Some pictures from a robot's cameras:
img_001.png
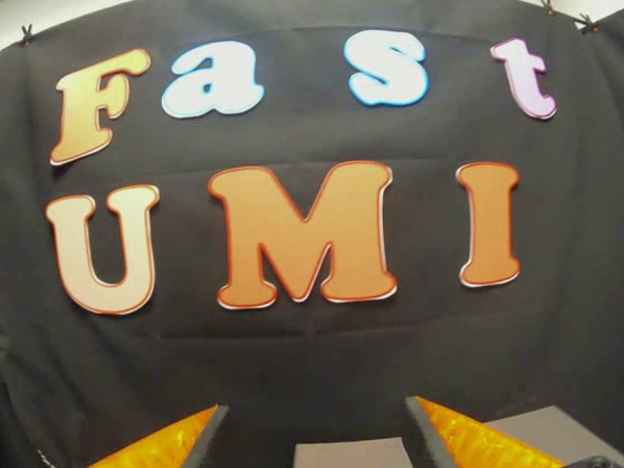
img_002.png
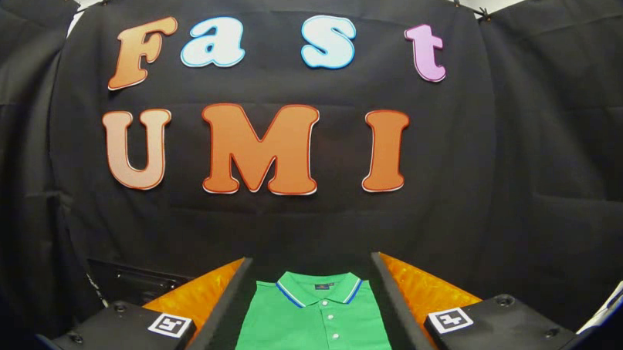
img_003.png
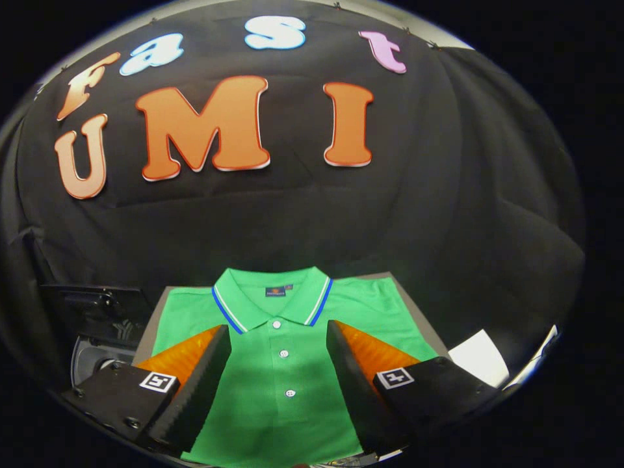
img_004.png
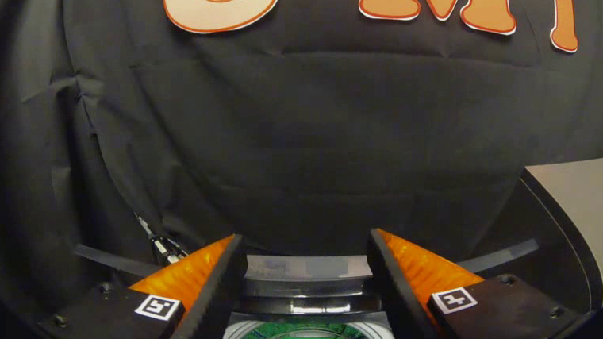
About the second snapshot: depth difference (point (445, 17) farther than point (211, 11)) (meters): 0.087
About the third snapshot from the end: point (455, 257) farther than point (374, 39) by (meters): 0.172
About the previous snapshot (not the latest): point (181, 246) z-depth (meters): 0.520
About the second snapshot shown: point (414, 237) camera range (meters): 0.771
